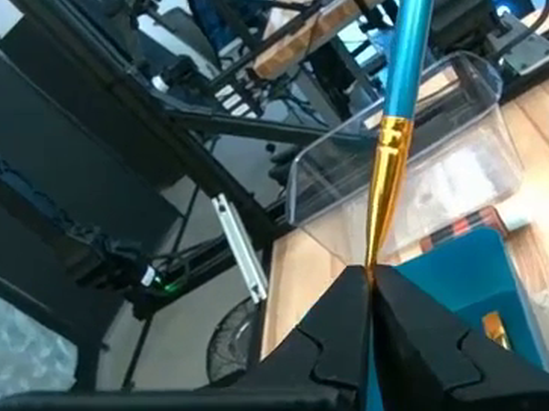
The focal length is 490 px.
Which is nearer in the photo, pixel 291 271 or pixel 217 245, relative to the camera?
pixel 291 271

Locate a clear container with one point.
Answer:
(440,150)

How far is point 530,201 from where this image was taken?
0.440m

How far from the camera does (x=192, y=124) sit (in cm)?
62.4

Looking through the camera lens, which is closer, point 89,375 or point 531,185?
point 531,185

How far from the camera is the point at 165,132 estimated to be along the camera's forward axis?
631 millimetres

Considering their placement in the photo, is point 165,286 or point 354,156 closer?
point 354,156

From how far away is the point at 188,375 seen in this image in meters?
2.122

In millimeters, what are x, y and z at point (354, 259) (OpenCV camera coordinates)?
(90, 59, 541)

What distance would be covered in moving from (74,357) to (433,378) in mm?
2814

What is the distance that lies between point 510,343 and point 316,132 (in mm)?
355

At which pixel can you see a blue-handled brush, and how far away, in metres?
(404,61), 0.098 metres

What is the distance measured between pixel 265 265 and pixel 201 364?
61.35 inches

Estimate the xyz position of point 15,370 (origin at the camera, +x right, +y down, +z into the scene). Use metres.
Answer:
(-1.110, 0.719, 2.260)

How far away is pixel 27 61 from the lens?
130.64 inches

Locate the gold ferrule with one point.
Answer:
(375, 242)

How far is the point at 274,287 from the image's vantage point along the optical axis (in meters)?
0.635

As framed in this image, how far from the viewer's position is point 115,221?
323.0 cm

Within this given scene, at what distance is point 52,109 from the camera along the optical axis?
3.250m

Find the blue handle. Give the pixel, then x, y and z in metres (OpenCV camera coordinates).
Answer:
(410, 30), at (0.028, -0.036, 0.098)

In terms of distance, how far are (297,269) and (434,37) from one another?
0.321 metres
